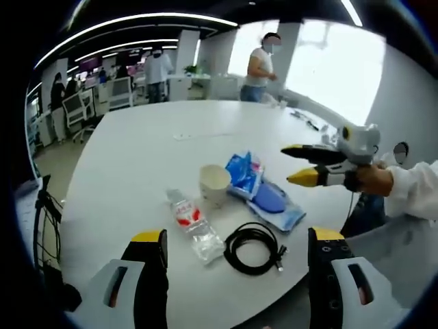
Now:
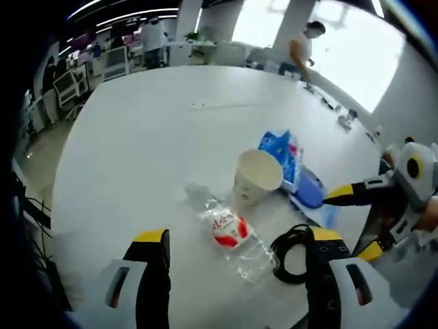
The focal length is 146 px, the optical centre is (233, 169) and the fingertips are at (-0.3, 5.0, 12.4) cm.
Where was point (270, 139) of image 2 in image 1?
[237, 160]
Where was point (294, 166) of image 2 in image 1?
[255, 179]
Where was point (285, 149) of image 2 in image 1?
[245, 165]
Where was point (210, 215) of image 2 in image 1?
[176, 206]
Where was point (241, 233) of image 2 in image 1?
[194, 217]
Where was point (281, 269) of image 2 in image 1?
[235, 259]
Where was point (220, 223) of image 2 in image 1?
[181, 210]
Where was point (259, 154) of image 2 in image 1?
[215, 167]
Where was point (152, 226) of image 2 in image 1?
[143, 224]
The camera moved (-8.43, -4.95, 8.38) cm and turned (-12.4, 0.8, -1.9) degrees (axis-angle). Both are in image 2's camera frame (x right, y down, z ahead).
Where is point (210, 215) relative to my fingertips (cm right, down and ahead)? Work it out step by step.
In image 1: (176, 206)
Lens distortion: small
With the camera's turn undone = (176, 206) rotated by (12.4, -0.8, 1.9) degrees = (175, 172)
Shift in y = 172 − 215 = -43 px
Pixels from centre = 172 − 169 = 3 px
Depth = (focal length × move down − pixels from centre × move ahead) / shift = (146 × (-4.95) − 3 × 8.38) / (-43) = (-722.7 − 25.14) / (-43) = -747.84 / (-43) = 17.4 cm
Right of the camera ≈ -2.9 cm
Down from the camera ≈ 5.7 cm
Offset = (right, down, depth) − fingertips = (-2.9, 5.7, 17.4) − (-0.3, 5.0, 12.4) = (-2.6, 0.7, 5.0) cm
Is that point where the fingertips would close? no
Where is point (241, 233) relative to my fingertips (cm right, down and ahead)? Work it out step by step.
In image 1: (194, 217)
Lens distortion: small
With the camera's turn undone = (194, 217) rotated by (12.4, -0.8, 1.9) degrees = (193, 183)
Shift in y = 183 − 233 = -50 px
Pixels from centre = 183 − 169 = 14 px
Depth = (focal length × move down − pixels from centre × move ahead) / shift = (146 × (-4.95) − 14 × 8.38) / (-50) = (-722.7 − 117.32) / (-50) = -840.02 / (-50) = 16.8 cm
Right of the camera ≈ 1.0 cm
Down from the camera ≈ 7.9 cm
Offset = (right, down, depth) − fingertips = (1.0, 7.9, 16.8) − (-0.3, 5.0, 12.4) = (1.3, 2.9, 4.4) cm
Is that point where the fingertips would close? no
